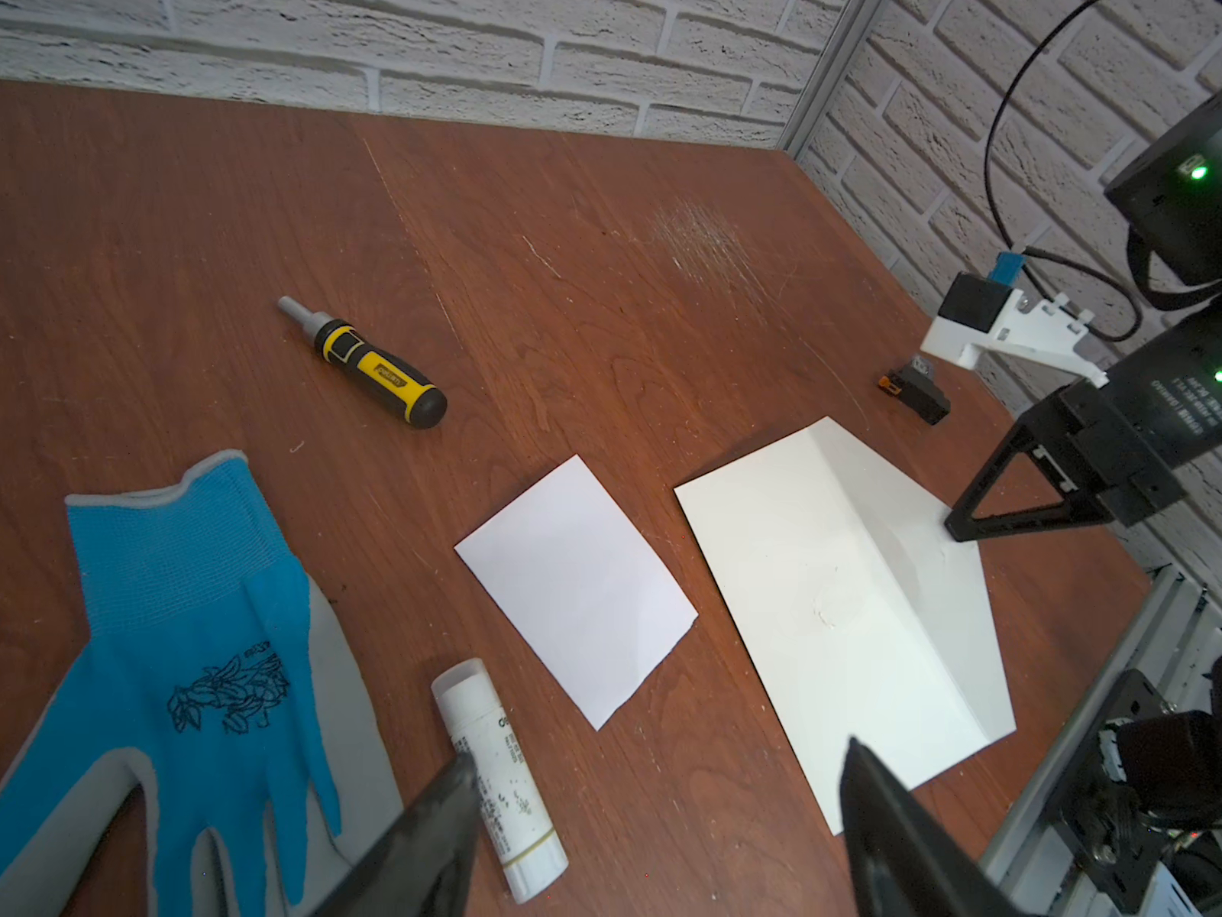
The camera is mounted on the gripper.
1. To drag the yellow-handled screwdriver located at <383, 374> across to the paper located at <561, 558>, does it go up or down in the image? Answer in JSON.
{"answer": "down"}
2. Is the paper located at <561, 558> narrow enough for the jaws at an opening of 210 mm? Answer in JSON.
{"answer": true}
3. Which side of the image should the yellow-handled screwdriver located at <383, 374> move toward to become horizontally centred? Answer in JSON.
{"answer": "right"}
